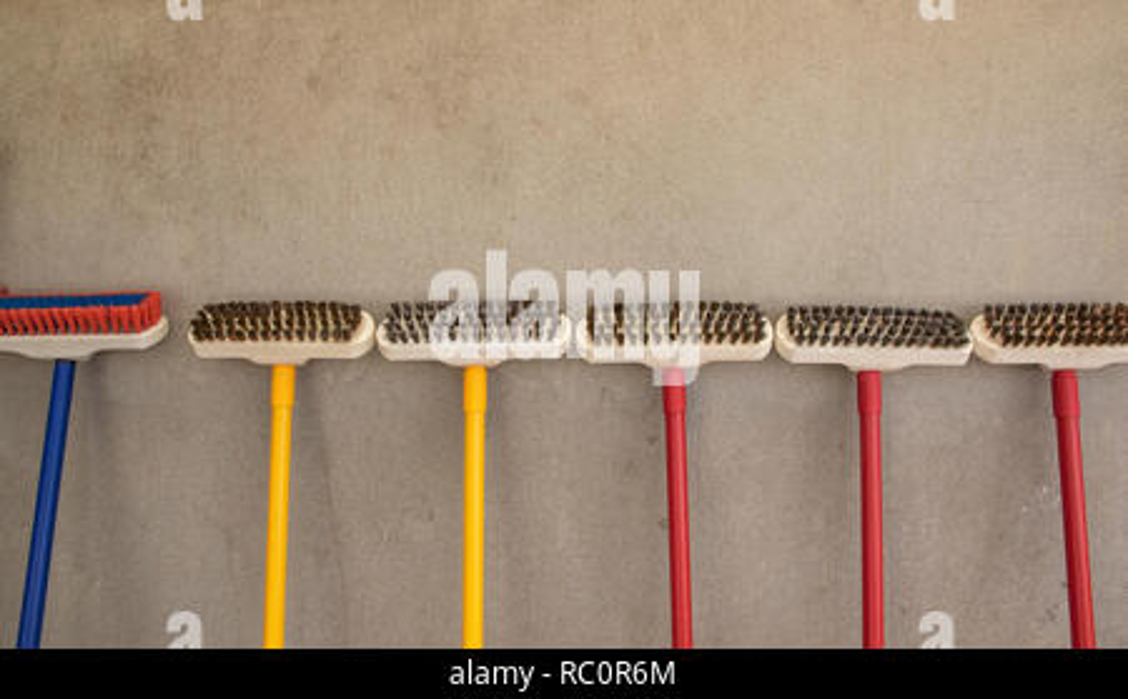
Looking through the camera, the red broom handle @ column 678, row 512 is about one hundred forty-one centimetres away.
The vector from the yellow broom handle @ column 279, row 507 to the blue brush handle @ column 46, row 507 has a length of thirty-four centimetres.
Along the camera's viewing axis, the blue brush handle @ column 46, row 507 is one hundred forty-five centimetres out.
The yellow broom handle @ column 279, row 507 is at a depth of one hundred forty-two centimetres.
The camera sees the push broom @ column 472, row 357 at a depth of one hundred forty centimetres.
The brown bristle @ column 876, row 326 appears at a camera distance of one hundred thirty-nine centimetres.
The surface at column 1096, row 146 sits one hundred fifty centimetres from the camera.
